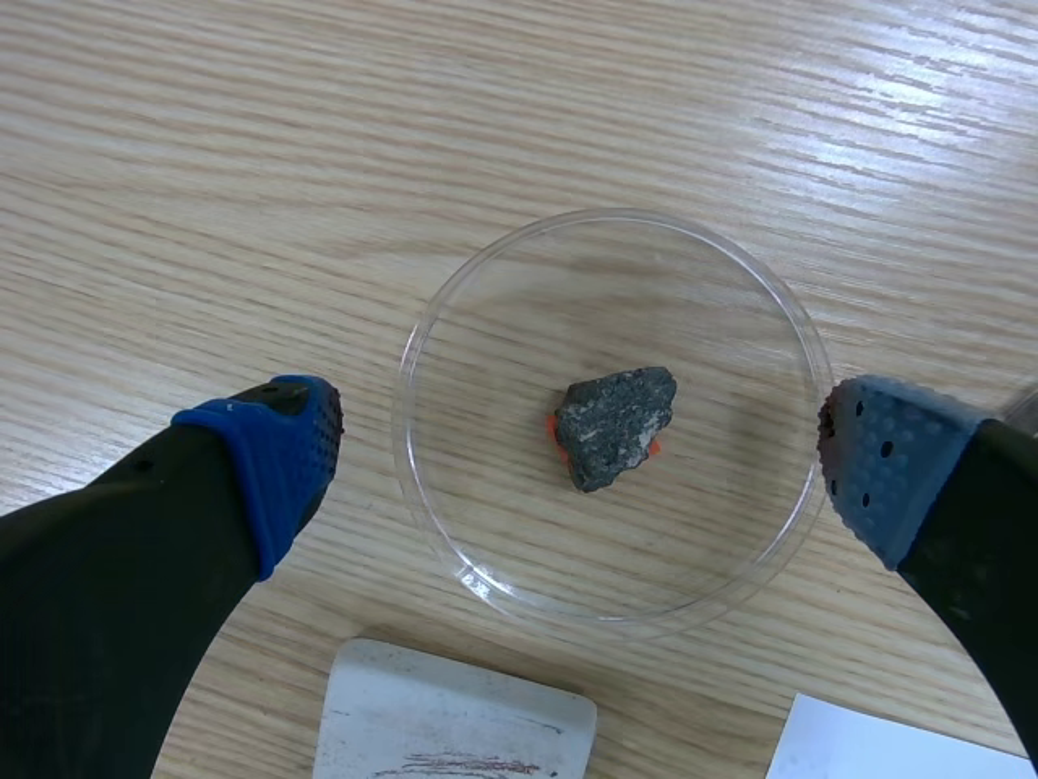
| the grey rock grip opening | 2.8cm |
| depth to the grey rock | 13.1cm |
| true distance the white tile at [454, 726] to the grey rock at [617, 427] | 7.9cm |
